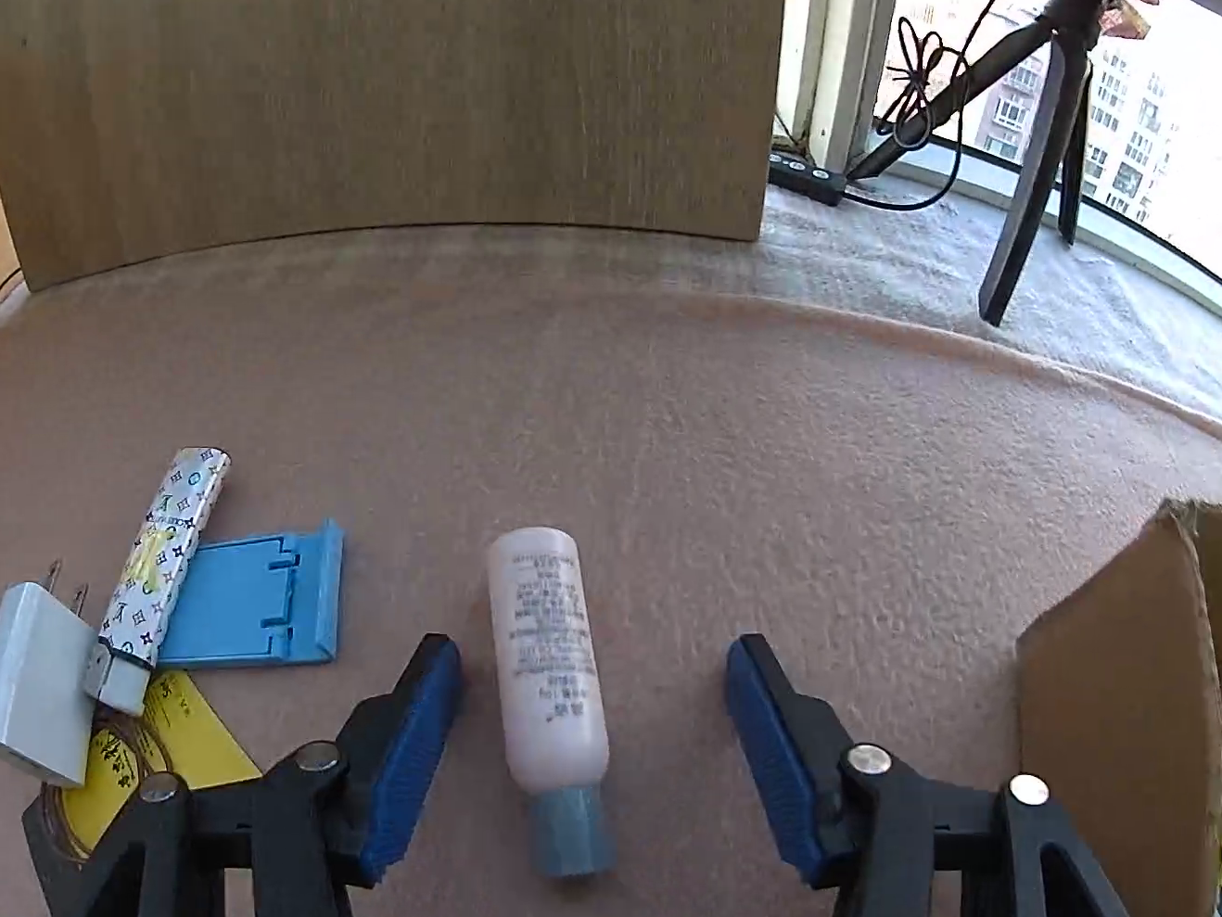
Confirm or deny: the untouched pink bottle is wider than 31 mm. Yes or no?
no
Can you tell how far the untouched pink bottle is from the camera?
112 mm
